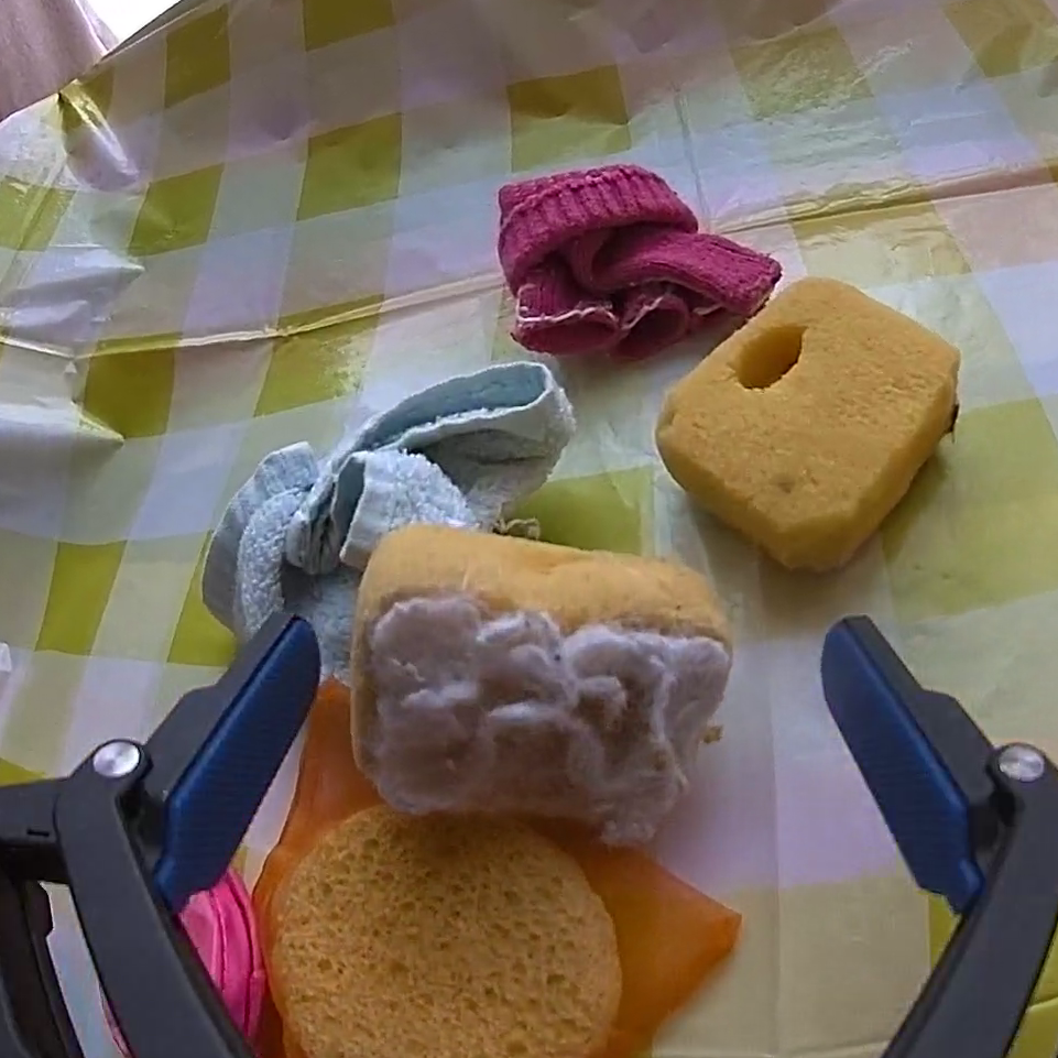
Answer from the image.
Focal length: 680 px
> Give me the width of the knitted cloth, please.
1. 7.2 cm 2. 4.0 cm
1.
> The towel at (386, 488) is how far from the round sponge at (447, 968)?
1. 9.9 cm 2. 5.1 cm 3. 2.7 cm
1.
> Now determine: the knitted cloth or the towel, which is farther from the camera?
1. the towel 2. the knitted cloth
2.
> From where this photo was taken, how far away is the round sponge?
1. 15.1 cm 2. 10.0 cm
2.
